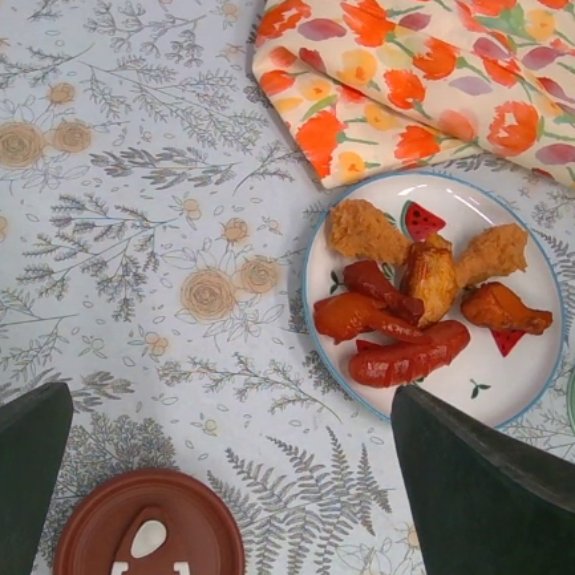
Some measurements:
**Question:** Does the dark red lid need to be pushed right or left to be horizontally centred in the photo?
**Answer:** right

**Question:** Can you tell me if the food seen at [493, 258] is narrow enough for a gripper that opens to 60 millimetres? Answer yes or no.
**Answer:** yes

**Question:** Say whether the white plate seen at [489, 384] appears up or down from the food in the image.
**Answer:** down

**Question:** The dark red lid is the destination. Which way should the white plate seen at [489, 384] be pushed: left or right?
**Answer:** left

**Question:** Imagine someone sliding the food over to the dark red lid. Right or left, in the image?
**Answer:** left

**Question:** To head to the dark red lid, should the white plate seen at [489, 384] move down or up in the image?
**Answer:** down

